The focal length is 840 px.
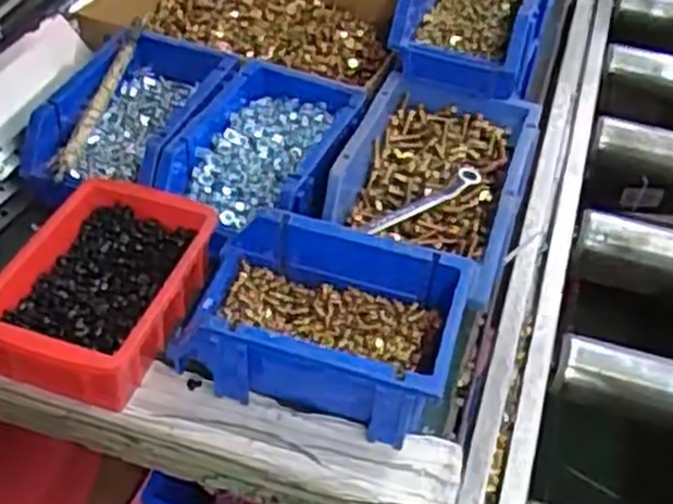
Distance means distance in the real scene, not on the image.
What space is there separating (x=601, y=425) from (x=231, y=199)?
0.525 meters

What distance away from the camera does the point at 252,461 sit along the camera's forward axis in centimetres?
48.3

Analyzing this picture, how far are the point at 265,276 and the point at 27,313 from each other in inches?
5.71

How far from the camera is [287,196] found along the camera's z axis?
55.6 cm

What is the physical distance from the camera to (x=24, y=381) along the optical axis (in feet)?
1.667

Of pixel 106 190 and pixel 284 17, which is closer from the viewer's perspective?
pixel 106 190

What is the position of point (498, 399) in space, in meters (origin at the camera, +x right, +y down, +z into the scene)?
(0.111, 0.101, 0.570)

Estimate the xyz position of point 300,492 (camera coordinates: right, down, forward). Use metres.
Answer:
(-0.021, 0.138, 0.481)

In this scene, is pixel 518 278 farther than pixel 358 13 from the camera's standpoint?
No

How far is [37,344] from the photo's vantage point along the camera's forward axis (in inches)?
18.33

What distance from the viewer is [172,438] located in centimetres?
49.1

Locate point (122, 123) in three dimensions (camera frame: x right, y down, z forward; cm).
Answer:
(-16.7, -10.1, 65.9)

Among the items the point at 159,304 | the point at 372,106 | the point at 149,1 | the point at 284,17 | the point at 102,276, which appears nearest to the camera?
the point at 159,304

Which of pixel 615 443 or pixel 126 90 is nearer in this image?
pixel 126 90

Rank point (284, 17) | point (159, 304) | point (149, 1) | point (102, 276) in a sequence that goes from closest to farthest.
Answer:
point (159, 304) < point (102, 276) < point (284, 17) < point (149, 1)

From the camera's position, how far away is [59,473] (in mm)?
863

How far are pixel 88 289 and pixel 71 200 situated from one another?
0.073 metres

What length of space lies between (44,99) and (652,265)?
1.657 feet

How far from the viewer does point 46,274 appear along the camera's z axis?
0.533 m

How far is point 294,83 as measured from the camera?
648mm

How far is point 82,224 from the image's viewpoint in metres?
0.568

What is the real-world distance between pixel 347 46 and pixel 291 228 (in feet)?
0.895

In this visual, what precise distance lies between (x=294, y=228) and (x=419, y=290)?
0.087 metres
